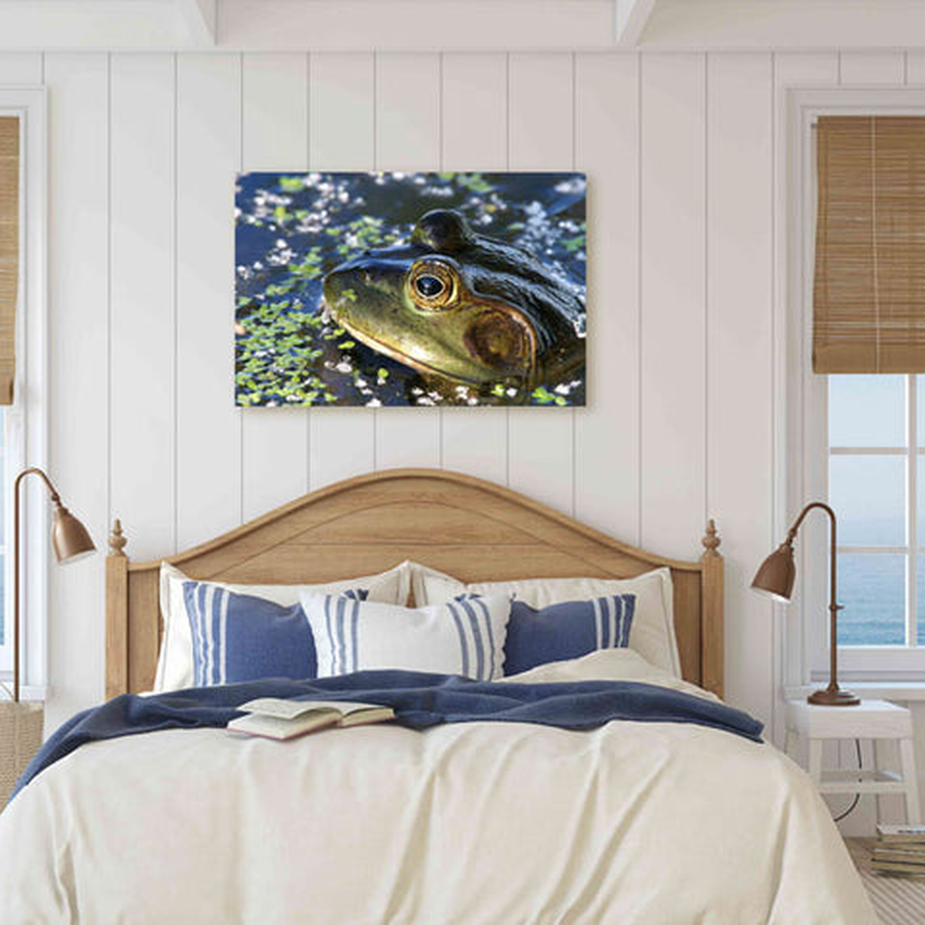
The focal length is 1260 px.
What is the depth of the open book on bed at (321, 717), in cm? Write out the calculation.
Edge pixels: (231, 719), (391, 719)
True size ≈ 35.0 cm
Apparent size = 391 − 231 = 160 px
Distance from the camera = focal length × true size / apparent size = 1260 × 35.0 / 160 = 275.6 cm
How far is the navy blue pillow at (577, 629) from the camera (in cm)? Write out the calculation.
Edge pixels: (505, 638), (630, 630)
True size ≈ 36.6 cm
Apparent size = √((630 − 505)² + (638 − 630)²) = 125 px
Distance from the camera = focal length × true size / apparent size = 1260 × 36.6 / 125 = 368.9 cm
